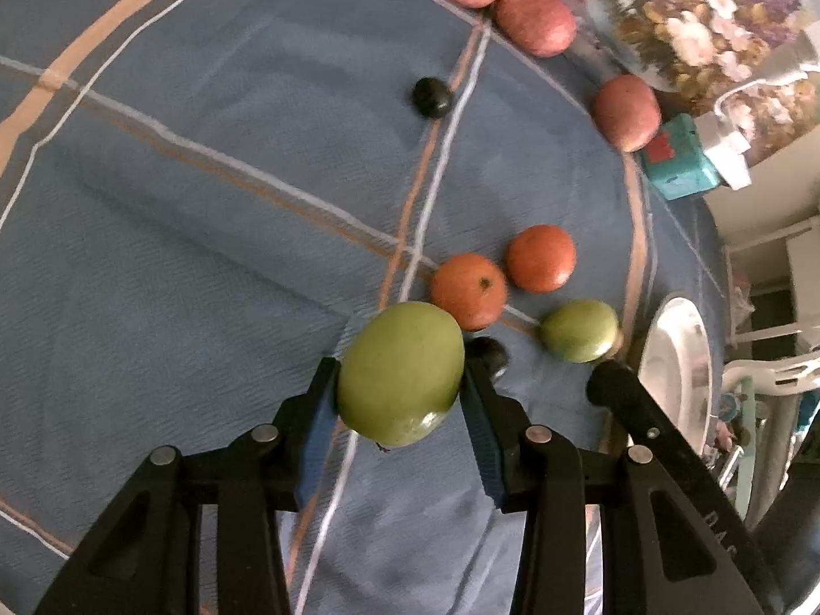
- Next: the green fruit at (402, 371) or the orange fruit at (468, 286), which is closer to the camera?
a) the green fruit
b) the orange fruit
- a) the green fruit
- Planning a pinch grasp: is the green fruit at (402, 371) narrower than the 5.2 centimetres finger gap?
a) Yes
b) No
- a) Yes
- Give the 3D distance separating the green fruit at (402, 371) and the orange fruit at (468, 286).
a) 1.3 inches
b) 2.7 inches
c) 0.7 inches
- b) 2.7 inches
